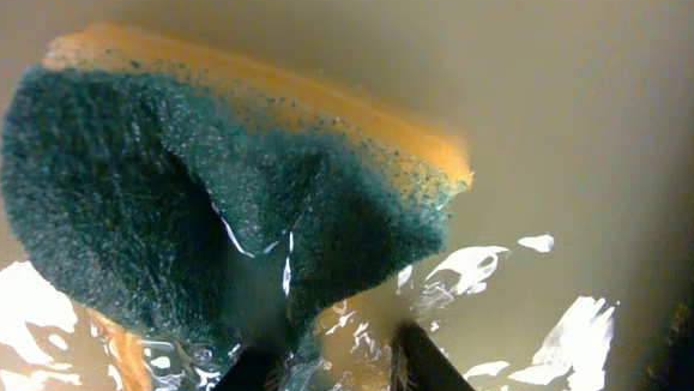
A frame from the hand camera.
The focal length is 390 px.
The distance from the camera to the green-and-yellow sponge at 200,210 is 8.4 centimeters.
The distance from the camera to the pale-green tray floor at 583,126 comes out to 8.7 centimeters.
The surface at 114,2 lies at a distance from the pale-green tray floor at 583,126 of about 10.3 centimeters.
Relative to the camera, the surface at 150,53 sits at a depth of 7.5 centimeters.
The Euclidean distance from the surface at 94,88 to the green-and-yellow sponge at 200,210 measures 3.0 centimeters.
